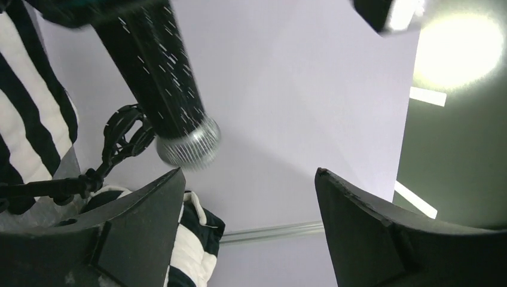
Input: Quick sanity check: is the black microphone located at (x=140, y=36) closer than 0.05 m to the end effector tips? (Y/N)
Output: N
